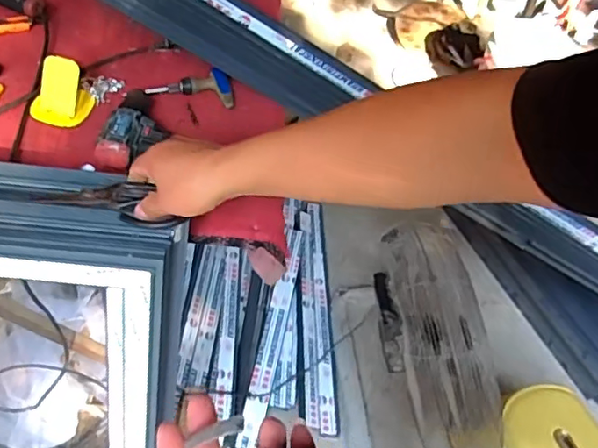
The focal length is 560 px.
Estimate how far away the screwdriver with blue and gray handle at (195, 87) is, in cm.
94.3
